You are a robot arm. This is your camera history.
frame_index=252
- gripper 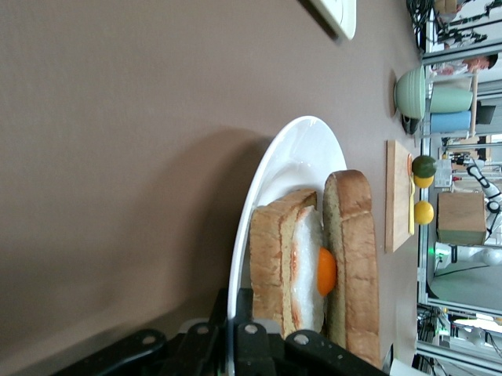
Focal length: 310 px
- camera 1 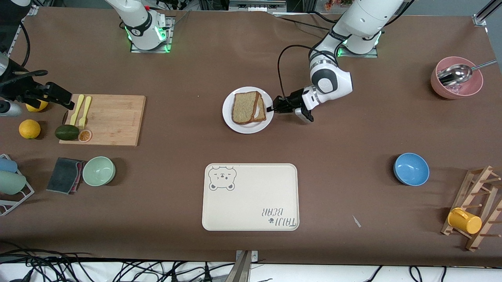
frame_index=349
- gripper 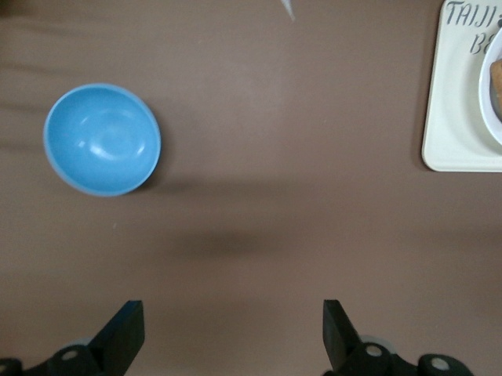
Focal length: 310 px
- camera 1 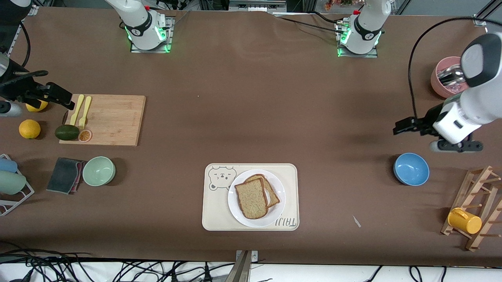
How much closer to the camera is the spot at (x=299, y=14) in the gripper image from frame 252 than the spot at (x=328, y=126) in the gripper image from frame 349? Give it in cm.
17.7 cm
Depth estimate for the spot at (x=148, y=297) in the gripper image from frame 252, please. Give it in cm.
Approx. 14.0 cm
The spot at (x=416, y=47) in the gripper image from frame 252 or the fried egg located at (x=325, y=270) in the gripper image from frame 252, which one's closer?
The fried egg located at (x=325, y=270) in the gripper image from frame 252
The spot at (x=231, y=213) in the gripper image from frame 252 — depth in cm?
Approx. 19.2 cm
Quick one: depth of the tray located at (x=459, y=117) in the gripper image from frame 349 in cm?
Approx. 46.9 cm
